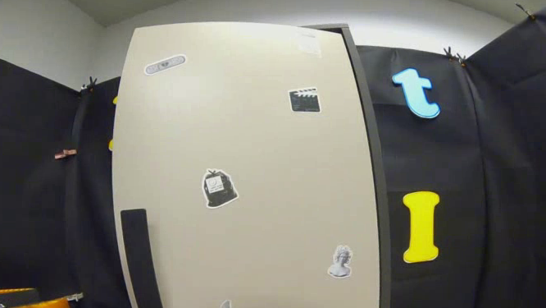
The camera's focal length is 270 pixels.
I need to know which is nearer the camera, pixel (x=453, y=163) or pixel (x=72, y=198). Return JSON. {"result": "pixel (x=72, y=198)"}
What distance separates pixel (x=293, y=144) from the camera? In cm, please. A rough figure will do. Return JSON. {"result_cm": 35}
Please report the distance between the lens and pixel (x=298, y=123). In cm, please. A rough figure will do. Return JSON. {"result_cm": 36}
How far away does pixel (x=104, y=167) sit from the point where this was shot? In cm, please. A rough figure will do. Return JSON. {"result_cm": 78}
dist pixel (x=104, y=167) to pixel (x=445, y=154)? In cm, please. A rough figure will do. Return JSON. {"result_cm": 124}
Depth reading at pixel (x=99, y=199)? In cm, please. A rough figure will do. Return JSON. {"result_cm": 74}
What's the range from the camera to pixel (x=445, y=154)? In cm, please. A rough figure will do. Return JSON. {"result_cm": 85}
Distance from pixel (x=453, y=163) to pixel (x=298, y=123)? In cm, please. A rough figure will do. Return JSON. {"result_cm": 81}
